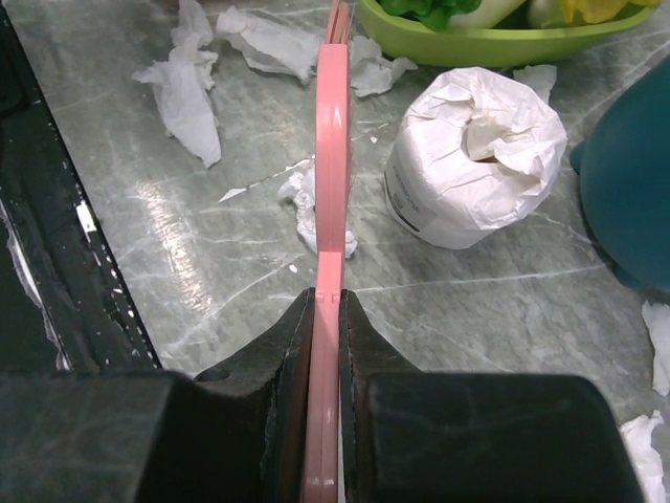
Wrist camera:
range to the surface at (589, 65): 418 mm
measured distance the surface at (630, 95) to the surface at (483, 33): 128 mm
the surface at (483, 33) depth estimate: 323 mm
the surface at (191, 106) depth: 369 mm
